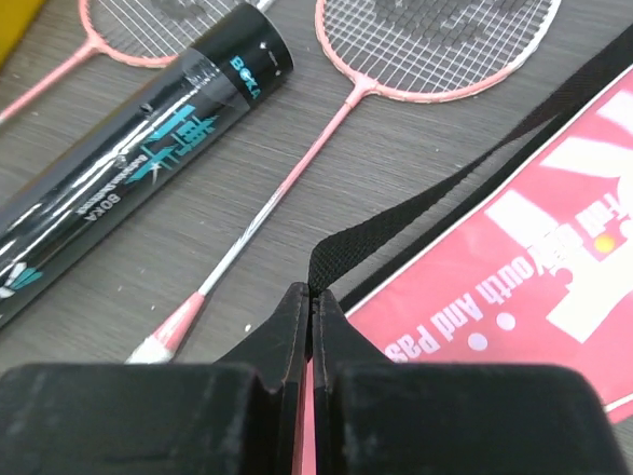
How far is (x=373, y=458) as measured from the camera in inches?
1.19

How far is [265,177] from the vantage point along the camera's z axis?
13.91 inches

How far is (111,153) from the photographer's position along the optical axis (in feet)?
1.015

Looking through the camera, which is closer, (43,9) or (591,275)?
(591,275)

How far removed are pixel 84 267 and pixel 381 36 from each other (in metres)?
0.324

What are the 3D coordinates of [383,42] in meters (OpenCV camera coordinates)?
(0.059, -0.171, 0.371)

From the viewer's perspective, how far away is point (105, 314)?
1.109ft

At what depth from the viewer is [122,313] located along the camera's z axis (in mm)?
336

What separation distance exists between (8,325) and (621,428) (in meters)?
0.462

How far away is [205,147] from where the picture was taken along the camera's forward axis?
0.370 meters

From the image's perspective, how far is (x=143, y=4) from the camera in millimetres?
425

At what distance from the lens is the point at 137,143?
1.019ft

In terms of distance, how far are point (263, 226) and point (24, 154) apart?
0.821 ft

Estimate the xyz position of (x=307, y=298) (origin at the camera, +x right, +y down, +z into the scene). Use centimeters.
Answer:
(-0.3, 1.9, 12.9)

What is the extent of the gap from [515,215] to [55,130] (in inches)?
16.12

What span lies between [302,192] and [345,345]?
261 mm

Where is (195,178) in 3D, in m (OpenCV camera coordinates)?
(-0.103, -0.050, 0.363)

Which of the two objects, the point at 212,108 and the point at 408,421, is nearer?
the point at 408,421

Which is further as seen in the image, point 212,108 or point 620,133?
point 212,108

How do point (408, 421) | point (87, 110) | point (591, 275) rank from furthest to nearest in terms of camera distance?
point (87, 110)
point (591, 275)
point (408, 421)

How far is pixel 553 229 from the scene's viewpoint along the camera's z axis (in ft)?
0.889

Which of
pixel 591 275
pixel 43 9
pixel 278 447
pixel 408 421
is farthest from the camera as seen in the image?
pixel 43 9

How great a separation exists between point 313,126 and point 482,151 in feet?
0.456
